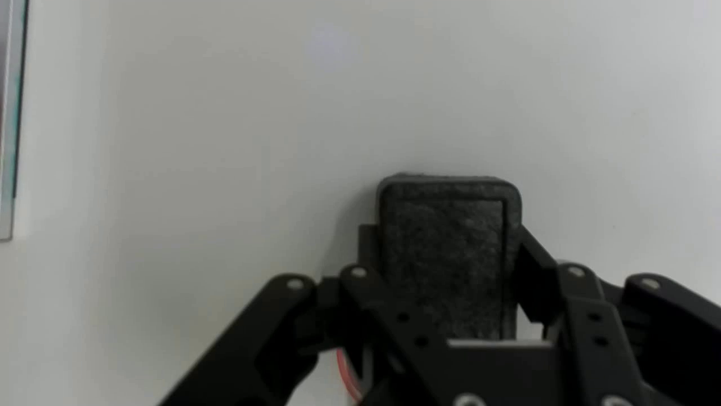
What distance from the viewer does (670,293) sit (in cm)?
11.1

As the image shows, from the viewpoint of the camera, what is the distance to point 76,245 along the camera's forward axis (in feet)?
0.843

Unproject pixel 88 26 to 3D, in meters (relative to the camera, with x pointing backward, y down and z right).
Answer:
(-0.245, -0.104, -0.163)

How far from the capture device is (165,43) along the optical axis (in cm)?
23.4

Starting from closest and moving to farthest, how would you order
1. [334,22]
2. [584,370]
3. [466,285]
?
[584,370] → [466,285] → [334,22]

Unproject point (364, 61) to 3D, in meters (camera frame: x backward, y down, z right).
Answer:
(-0.223, -0.077, 0.000)

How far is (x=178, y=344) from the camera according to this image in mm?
249

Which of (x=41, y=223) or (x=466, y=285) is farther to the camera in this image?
(x=41, y=223)

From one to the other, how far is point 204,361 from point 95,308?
0.215 m

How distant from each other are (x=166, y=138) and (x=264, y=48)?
77 millimetres

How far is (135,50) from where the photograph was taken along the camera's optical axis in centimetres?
23.8

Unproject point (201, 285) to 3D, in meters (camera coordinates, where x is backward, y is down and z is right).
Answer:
(-0.244, 0.048, -0.096)

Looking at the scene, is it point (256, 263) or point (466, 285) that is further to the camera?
point (256, 263)

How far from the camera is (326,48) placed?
22.4 cm

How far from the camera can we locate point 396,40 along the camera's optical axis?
8.64 inches

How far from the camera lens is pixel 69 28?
0.815 ft

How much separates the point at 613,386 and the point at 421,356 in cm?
3.4

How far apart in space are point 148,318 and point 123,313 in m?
0.016

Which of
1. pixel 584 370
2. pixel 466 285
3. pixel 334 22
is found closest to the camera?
pixel 584 370

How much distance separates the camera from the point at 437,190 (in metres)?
0.147

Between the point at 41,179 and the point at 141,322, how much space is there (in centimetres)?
11.2

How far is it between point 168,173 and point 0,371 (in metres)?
0.188

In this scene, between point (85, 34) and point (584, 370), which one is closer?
point (584, 370)
